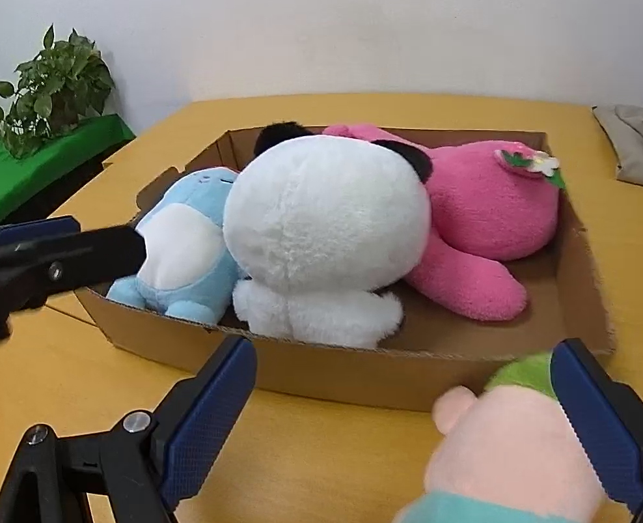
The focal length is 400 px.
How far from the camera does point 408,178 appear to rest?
28.6cm

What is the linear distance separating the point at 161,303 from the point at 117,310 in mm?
44

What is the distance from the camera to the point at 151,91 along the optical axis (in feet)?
3.75

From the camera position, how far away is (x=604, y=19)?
0.62 metres

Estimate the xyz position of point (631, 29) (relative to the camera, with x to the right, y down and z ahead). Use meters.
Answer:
(0.700, -0.540, 0.606)

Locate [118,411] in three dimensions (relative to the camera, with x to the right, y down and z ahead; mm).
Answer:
(-193, 139, 320)

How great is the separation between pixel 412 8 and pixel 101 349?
89.8 centimetres

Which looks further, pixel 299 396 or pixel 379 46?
pixel 379 46

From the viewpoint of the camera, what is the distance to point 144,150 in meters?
0.84

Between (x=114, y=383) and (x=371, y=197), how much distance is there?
30.4 cm

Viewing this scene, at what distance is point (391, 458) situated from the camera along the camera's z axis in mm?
263

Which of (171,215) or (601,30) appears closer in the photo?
(171,215)

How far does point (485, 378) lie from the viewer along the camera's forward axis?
0.23 metres

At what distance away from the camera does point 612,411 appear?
0.07 meters

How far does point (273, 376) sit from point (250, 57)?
0.94 metres

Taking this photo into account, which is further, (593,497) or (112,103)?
(112,103)

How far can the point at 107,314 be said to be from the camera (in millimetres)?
318

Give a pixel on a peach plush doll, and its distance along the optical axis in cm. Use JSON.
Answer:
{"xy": [503, 466], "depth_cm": 14.9}
